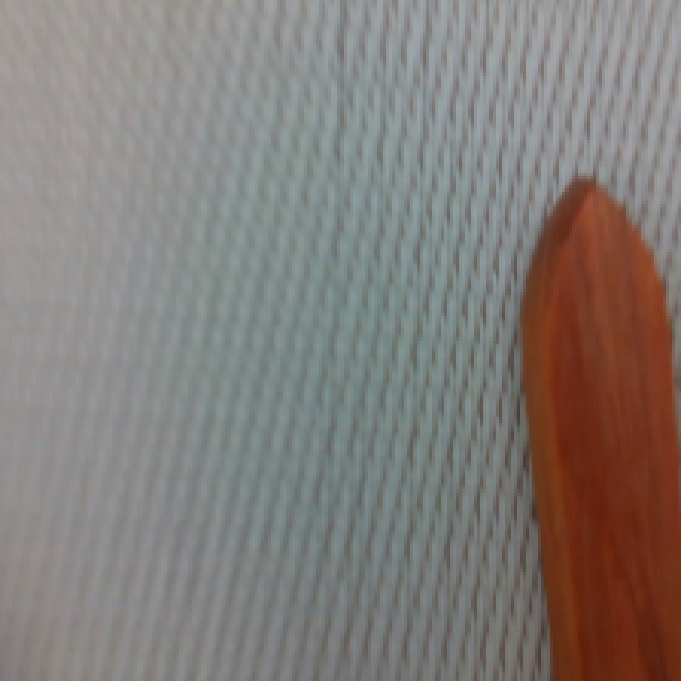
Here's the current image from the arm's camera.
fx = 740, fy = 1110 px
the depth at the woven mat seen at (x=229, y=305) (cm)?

roughly 10cm

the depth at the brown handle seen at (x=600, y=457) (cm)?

roughly 10cm

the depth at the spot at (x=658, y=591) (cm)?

roughly 10cm

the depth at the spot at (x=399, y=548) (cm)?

roughly 10cm

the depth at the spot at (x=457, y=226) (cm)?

roughly 10cm

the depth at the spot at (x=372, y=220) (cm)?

roughly 10cm

